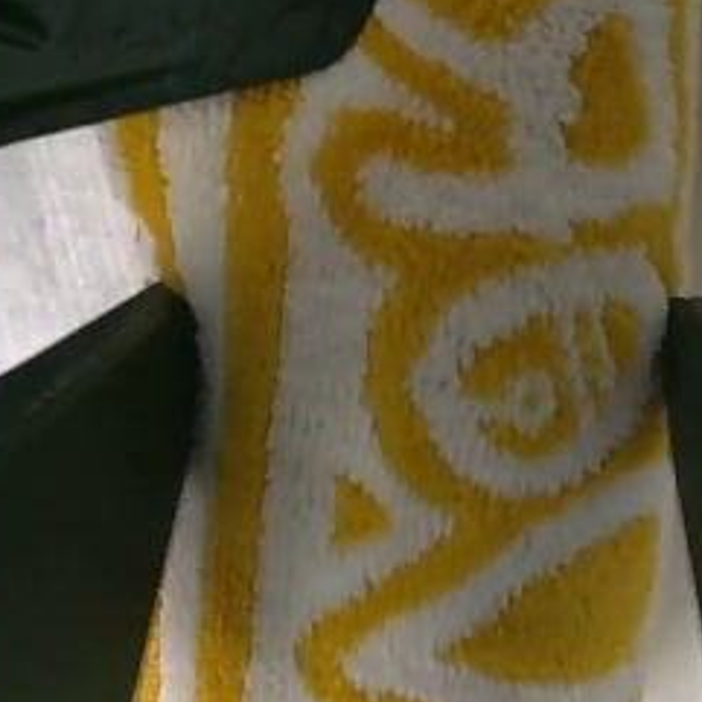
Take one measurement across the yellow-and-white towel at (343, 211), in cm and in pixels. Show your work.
Real size ~ 6.6 cm
Edge pixels: (131, 189), (681, 248)
Size in pixels = sqrt((681 - 131)**2 + (248 - 189)**2) = 553 px
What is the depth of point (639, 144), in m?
0.130
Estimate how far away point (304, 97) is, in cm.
12.3
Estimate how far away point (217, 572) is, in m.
0.135
